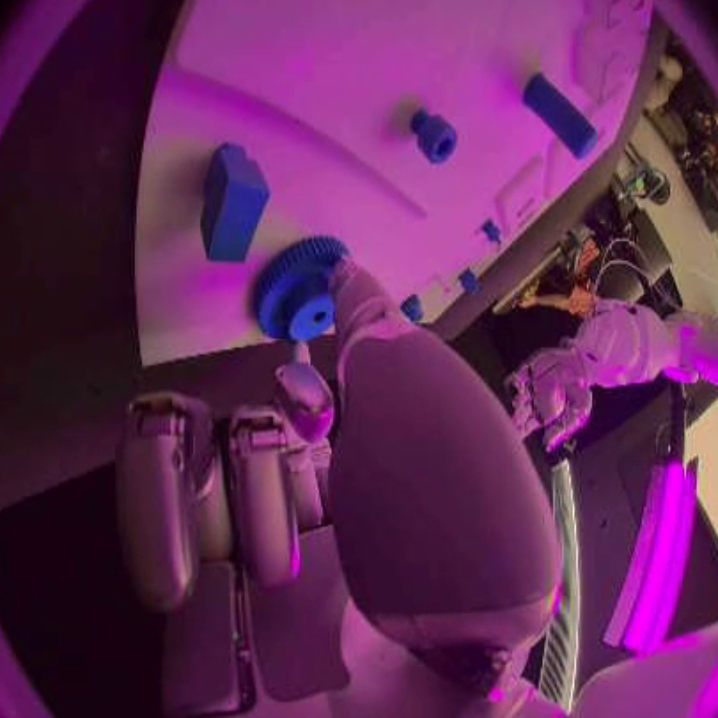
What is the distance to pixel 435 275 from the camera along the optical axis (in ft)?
0.789

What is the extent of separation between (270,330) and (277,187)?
0.067 metres

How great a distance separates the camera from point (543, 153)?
141 millimetres

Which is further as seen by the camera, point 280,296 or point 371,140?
point 280,296

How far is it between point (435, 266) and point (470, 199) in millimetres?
74

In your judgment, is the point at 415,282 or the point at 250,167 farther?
the point at 415,282

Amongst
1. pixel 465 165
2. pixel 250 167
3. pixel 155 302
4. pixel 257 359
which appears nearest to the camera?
pixel 250 167

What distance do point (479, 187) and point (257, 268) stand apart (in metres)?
0.154

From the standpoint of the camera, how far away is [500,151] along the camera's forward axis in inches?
4.54

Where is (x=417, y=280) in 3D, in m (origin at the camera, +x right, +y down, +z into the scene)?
(0.057, -0.062, 0.228)

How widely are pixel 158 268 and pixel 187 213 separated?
2.2 centimetres

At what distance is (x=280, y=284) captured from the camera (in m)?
0.112

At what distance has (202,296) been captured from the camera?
0.323ft

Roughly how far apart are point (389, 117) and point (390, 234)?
0.255 ft

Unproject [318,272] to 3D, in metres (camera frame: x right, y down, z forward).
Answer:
(-0.021, -0.036, 0.121)

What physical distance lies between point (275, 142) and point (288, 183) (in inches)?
0.63

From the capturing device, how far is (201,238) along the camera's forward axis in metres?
0.077

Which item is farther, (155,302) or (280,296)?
(280,296)

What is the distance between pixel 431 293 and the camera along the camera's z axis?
0.279 metres

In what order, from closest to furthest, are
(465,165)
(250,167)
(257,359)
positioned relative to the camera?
(250,167) → (465,165) → (257,359)

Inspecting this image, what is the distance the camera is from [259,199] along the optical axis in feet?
0.187

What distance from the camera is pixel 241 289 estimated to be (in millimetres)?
112

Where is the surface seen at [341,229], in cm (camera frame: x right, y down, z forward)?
(-0.9, -5.5, 12.0)
